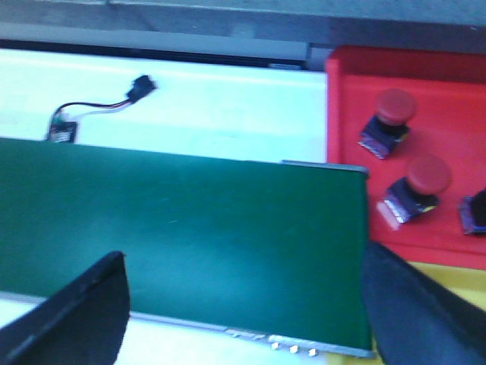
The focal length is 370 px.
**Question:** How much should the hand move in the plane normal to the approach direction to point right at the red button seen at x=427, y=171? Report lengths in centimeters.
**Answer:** right 16cm, down 4cm

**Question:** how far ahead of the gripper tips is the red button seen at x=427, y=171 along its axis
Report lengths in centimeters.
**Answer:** 21cm

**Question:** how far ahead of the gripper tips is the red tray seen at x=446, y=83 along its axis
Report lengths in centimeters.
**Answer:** 37cm

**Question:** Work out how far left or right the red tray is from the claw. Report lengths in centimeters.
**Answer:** right 24cm

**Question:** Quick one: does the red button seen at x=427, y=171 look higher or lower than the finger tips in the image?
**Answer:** higher

